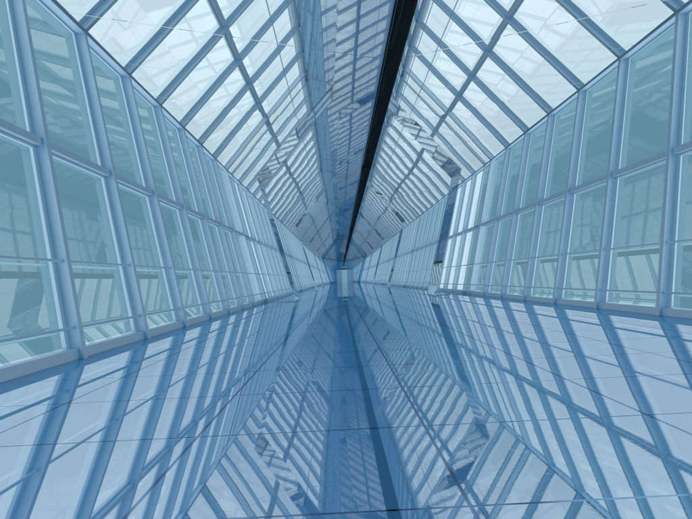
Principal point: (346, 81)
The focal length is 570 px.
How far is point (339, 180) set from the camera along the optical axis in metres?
18.7

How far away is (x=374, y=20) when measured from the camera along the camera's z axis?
699cm

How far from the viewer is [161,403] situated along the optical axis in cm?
331

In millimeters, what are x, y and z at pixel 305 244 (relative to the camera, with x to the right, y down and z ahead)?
(-4054, 16240, 56739)

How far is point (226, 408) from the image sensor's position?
3.09 metres

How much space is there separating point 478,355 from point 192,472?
3.18 meters

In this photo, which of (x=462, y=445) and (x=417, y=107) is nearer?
(x=462, y=445)

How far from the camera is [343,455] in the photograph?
2.18 metres

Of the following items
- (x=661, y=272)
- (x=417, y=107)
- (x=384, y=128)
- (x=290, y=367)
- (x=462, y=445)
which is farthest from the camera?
(x=384, y=128)

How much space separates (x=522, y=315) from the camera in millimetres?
8655

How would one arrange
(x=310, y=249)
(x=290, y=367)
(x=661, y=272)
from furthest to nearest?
(x=310, y=249) → (x=661, y=272) → (x=290, y=367)

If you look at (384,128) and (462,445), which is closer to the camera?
(462,445)

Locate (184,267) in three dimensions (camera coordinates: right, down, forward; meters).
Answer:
(-6.73, 7.77, 23.90)

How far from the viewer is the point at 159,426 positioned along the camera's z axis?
2.77 metres

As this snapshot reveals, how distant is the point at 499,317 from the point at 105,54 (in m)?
7.66

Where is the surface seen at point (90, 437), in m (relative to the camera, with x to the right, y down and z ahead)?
(-1.16, 1.62, 2.60)

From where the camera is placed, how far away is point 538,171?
32973 mm

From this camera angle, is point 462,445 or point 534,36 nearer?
point 462,445

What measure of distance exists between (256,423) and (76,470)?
2.79 feet

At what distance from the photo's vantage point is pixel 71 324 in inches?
227

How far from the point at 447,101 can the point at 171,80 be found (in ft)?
17.2

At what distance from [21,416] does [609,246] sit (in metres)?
9.31

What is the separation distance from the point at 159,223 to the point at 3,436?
7494 mm
